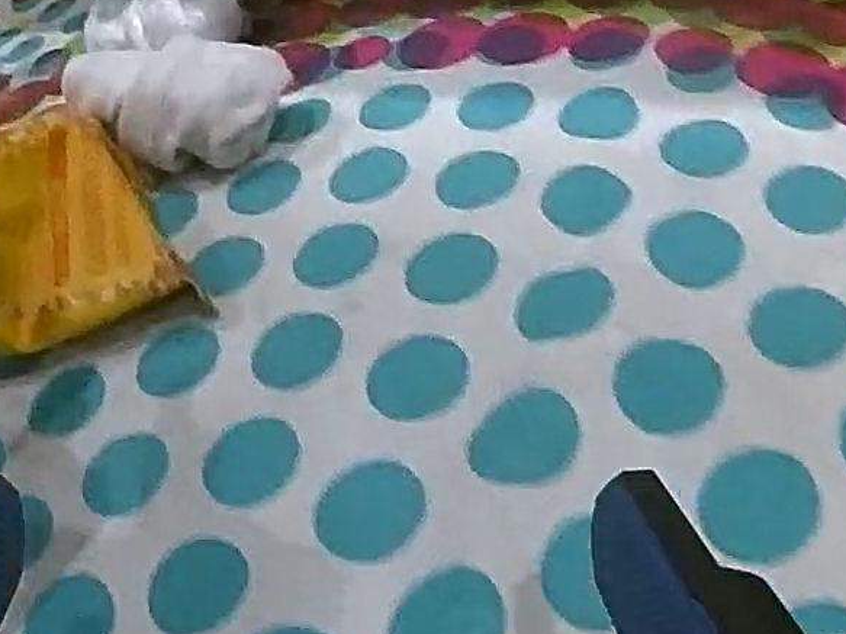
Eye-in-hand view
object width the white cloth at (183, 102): 1.7 inches
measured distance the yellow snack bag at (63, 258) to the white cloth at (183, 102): 2.6 inches
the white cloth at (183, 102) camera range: 10.8 inches
